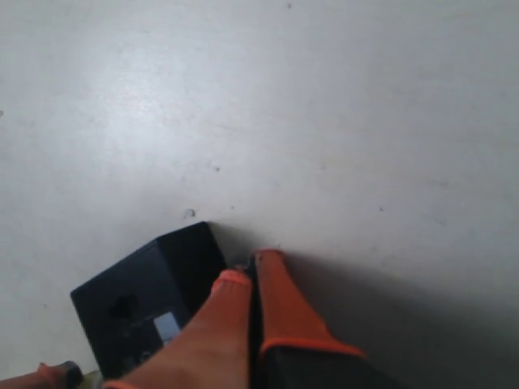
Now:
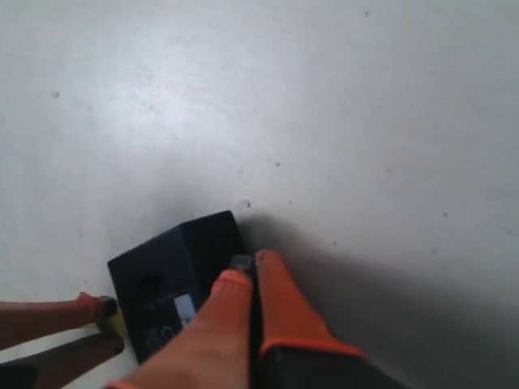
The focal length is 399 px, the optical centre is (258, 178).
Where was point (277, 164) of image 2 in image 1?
[217, 169]
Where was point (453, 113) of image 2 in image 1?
[379, 104]
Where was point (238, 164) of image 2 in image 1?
[179, 173]
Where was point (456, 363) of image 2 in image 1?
[406, 364]
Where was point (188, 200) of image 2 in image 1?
[135, 213]
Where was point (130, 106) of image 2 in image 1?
[71, 120]
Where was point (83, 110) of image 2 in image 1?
[28, 128]
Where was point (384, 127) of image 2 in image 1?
[315, 124]
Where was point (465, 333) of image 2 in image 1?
[411, 332]
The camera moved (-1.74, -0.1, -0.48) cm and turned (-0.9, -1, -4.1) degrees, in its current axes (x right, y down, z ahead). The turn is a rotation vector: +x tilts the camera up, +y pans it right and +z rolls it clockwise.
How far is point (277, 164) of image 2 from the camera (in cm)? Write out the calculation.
In image 1: (217, 169)
Lens distortion: small
With the camera's turn undone = (217, 169) rotated by (0.9, 1, 4.1) degrees = (225, 160)
Parallax in x = 225 - 277 = -52 px
Pixels from centre = 225 - 258 = -33 px
Depth = (focal length × move right - pixels from centre × move ahead) / parallax = (399 × (-1.74) - (-33) × (-0.48)) / (-52) = (-694.26 - 15.84) / (-52) = -710.1 / (-52) = 13.7 cm
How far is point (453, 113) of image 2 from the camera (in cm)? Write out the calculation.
In image 1: (379, 104)
Lens distortion: small
With the camera's turn undone = (379, 104) rotated by (0.9, 1, 4.1) degrees = (392, 106)
Parallax in x = 392 - 453 = -61 px
Pixels from centre = 392 - 258 = 134 px
Depth = (focal length × move right - pixels from centre × move ahead) / parallax = (399 × (-1.74) - 134 × (-0.48)) / (-61) = (-694.26 - (-64.32)) / (-61) = -629.94 / (-61) = 10.3 cm
